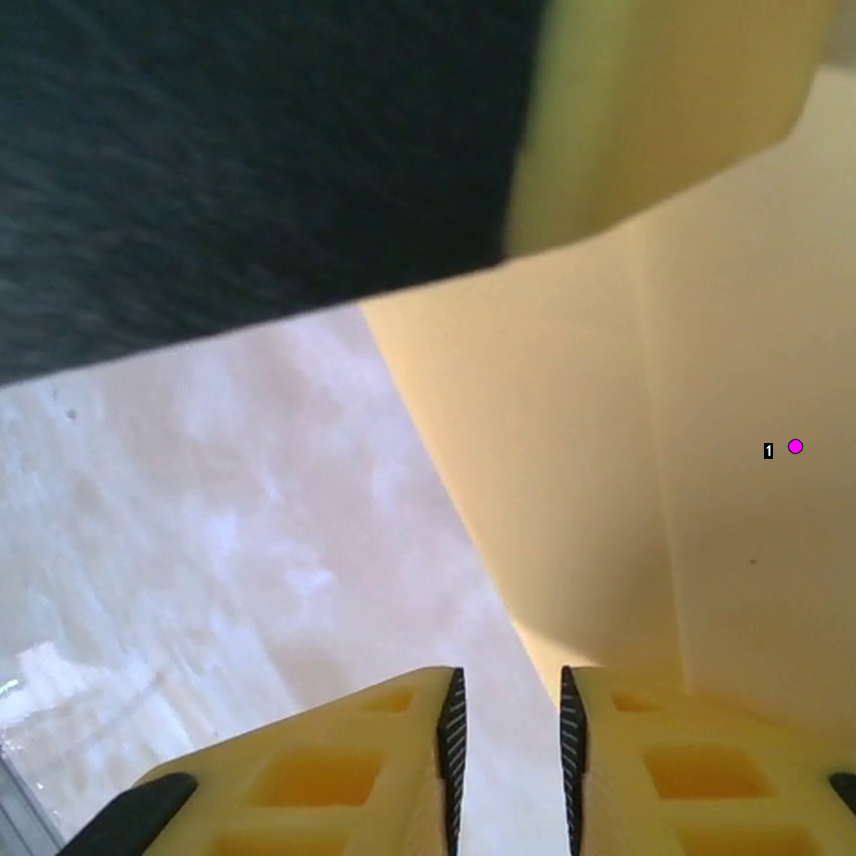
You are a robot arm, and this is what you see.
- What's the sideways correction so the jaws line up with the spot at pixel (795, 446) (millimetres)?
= right: 33
